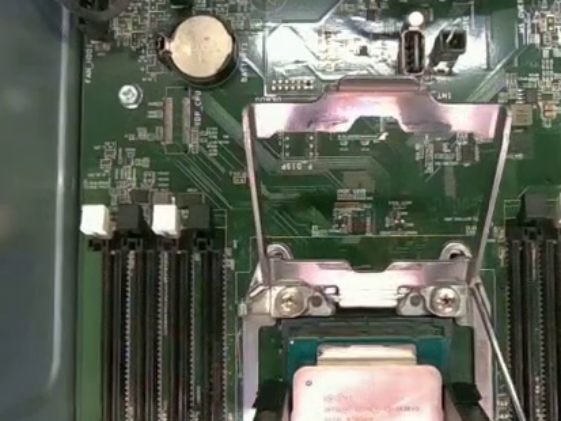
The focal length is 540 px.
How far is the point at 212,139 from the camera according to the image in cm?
17.2

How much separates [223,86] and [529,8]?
10.1cm

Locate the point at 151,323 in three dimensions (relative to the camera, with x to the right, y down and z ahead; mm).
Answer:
(-39, 35, 170)

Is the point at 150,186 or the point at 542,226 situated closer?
the point at 542,226

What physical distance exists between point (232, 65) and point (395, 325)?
0.10 meters

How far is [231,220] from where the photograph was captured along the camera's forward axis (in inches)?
6.71

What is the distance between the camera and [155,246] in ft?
0.55

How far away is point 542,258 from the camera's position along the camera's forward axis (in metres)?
0.16

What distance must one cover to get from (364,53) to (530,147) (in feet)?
0.20

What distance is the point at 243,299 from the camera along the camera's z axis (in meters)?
0.17

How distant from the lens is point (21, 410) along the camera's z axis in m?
0.15

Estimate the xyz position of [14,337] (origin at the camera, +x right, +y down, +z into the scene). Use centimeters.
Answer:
(-6.9, 3.3, 14.8)

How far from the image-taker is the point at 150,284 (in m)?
0.17

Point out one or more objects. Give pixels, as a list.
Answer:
- cpu cover (378, 114)

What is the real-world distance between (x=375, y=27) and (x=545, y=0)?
0.182ft

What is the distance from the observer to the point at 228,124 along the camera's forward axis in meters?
0.17
